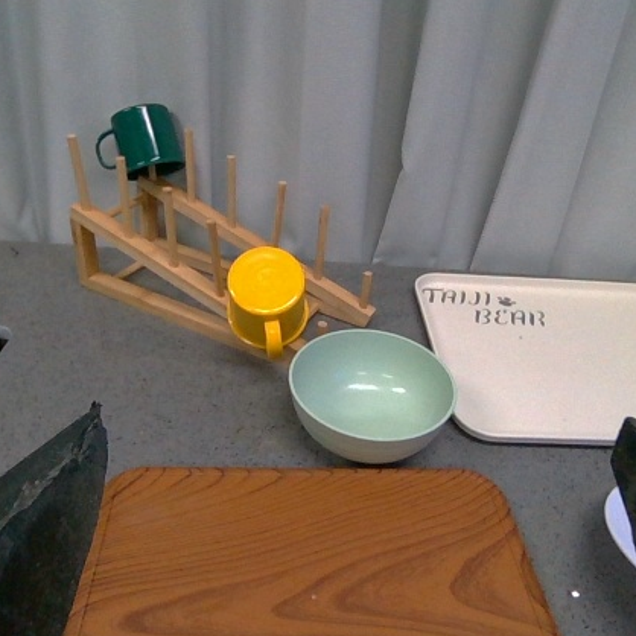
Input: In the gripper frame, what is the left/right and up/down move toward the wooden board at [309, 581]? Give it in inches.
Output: left by 0.1 in, then down by 10.8 in
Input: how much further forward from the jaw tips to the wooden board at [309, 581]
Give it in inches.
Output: about 7.0 in
